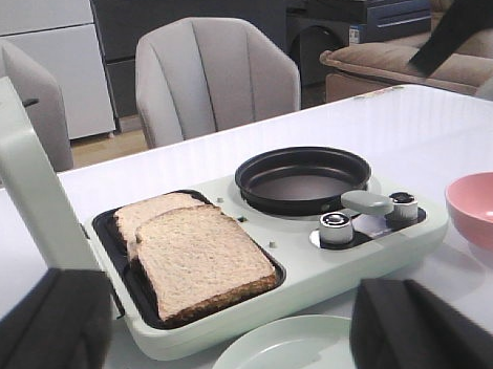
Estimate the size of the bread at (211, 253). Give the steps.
Real size ≈ 10.3 cm
Edge pixels: (148, 278), (250, 238)
Size in the image = √((250 - 148)² + (278 - 238)²) = 110 px
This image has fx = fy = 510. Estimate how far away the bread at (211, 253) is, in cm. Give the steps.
Depth = focal length × real size / size in the image = 510 × 10.3 / 110 = 47.8 cm
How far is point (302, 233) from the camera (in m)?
0.54
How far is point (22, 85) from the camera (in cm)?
163.9
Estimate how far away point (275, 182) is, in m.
0.66
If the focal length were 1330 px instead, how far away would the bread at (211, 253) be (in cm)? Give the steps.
Depth = focal length × real size / size in the image = 1330 × 10.3 / 110 = 124.5 cm
